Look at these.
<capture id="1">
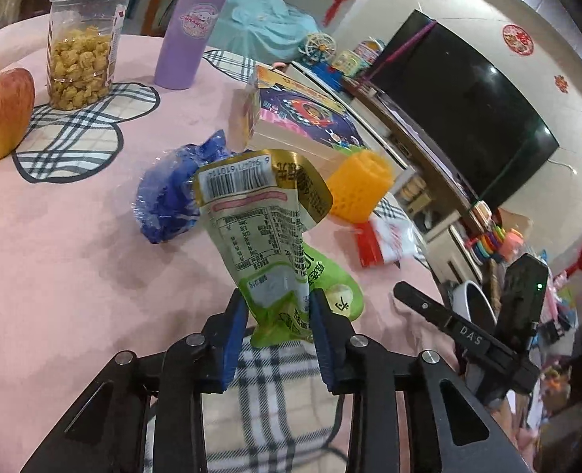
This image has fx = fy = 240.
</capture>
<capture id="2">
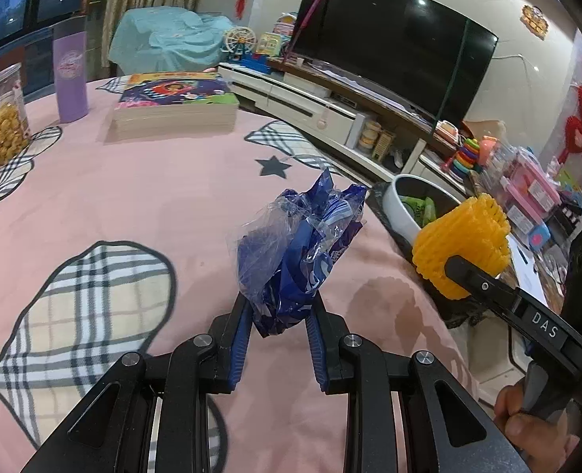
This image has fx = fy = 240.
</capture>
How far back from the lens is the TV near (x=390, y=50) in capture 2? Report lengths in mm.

981mm.

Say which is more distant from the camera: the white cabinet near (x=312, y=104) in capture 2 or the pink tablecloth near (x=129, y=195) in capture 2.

The white cabinet.

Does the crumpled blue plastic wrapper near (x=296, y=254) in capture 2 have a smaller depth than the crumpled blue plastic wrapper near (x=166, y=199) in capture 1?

Yes.

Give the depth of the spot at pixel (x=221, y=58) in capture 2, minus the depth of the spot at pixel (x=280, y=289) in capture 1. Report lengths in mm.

1320mm.

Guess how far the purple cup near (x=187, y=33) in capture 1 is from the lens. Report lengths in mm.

199mm.

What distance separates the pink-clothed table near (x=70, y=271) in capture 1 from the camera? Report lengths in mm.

105mm.

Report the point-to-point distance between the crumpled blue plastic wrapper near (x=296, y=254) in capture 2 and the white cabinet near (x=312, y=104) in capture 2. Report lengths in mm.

1417mm.

